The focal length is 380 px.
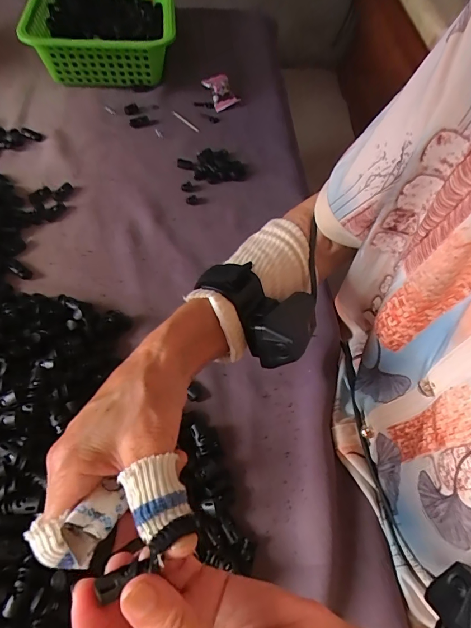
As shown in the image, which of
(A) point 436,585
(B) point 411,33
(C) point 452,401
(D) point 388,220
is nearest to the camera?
(A) point 436,585

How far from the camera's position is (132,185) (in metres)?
0.514

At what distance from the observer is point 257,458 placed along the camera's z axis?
1.114 feet

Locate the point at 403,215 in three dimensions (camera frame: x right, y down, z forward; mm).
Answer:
(120, -70, 274)

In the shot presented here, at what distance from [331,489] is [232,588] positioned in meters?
0.145

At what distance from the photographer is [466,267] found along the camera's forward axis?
0.749 ft

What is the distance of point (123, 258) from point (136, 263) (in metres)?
0.015

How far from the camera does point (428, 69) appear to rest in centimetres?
22.9

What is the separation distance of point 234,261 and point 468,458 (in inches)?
8.05

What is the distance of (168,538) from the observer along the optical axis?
170 millimetres

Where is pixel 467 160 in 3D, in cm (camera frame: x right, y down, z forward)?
(12.5, -8.3, 20.7)

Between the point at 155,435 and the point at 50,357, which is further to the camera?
the point at 50,357

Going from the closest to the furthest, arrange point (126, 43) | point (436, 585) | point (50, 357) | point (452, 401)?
point (436, 585) < point (452, 401) < point (50, 357) < point (126, 43)

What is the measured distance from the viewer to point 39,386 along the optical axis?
0.308 m

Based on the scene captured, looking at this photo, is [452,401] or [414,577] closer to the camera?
[452,401]

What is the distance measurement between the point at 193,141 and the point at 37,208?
0.770 feet

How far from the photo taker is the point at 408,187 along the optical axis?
253 mm

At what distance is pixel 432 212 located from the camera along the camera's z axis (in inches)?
9.21

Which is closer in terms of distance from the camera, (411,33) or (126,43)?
(126,43)

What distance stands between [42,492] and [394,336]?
0.281 metres

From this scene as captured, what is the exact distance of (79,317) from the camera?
1.240 ft

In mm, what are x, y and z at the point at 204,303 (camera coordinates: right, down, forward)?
(-21, -8, 265)

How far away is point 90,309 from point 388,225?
11.45 inches
